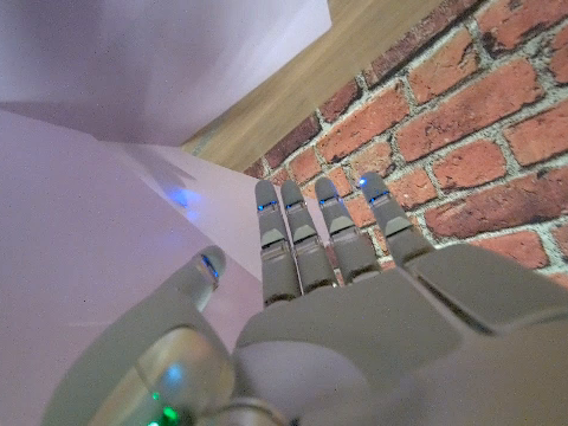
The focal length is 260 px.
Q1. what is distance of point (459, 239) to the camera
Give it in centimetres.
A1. Around 44.9 cm

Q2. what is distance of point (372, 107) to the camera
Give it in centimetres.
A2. Around 47.8 cm

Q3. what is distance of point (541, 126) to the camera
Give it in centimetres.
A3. Around 35.3 cm

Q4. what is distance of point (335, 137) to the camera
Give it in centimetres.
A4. Around 53.8 cm

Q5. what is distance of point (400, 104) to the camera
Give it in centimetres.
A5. Around 44.9 cm

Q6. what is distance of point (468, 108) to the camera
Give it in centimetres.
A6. Around 39.4 cm

